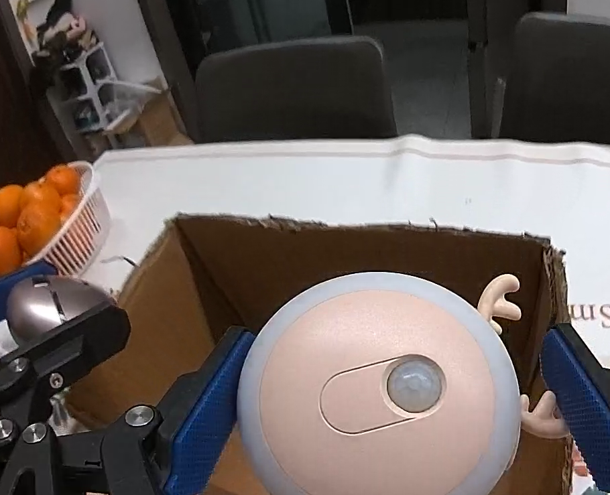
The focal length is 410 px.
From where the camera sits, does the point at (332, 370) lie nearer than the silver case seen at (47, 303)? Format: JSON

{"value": true}

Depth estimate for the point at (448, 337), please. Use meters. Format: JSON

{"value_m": 0.089}

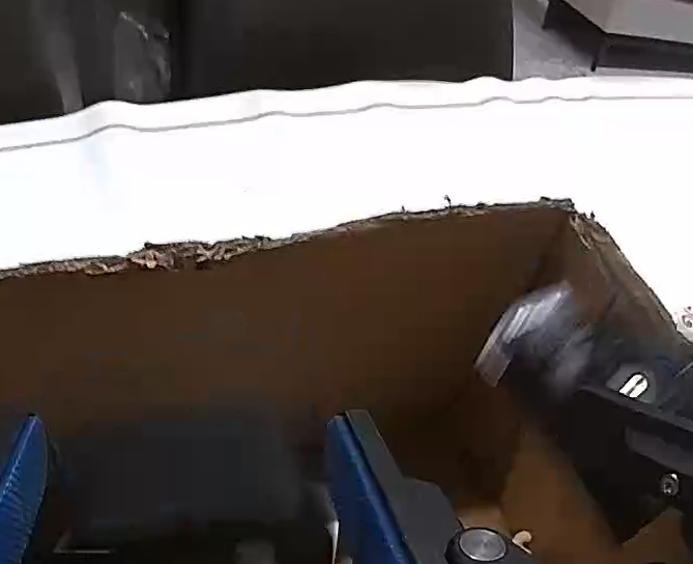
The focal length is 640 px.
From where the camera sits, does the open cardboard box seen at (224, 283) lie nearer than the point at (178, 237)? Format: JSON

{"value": true}

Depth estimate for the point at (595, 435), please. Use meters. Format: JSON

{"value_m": 0.142}

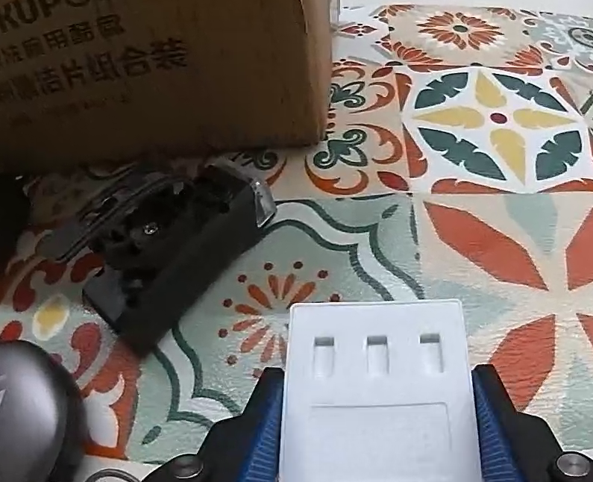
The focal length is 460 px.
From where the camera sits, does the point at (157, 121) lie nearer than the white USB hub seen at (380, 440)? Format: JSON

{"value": false}

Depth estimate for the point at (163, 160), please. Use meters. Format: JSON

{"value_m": 0.205}

